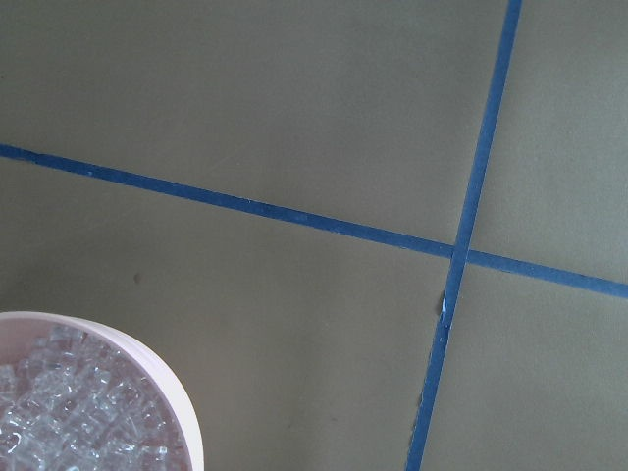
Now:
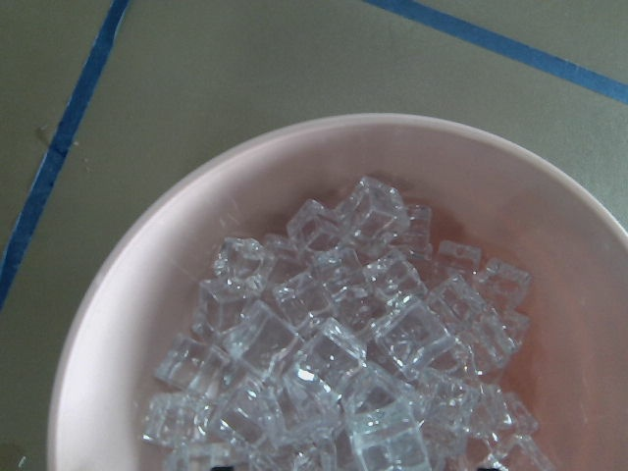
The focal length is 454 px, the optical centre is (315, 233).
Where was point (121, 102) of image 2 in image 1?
out of view
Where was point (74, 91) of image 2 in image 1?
out of view
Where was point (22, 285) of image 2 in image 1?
out of view
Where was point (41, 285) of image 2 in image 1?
out of view
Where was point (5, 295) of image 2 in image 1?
out of view
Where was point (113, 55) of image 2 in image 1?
out of view
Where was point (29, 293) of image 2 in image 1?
out of view
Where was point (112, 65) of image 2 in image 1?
out of view
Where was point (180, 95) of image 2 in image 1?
out of view
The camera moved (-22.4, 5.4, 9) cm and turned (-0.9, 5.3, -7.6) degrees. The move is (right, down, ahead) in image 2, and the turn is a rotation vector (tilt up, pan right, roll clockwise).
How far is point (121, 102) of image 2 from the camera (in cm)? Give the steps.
Same point in image 1: out of view, so can't triangulate
Depth by eye ≈ 23.9 cm
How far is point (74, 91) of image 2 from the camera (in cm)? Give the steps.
Same point in image 1: out of view, so can't triangulate
Depth by eye ≈ 23.9 cm
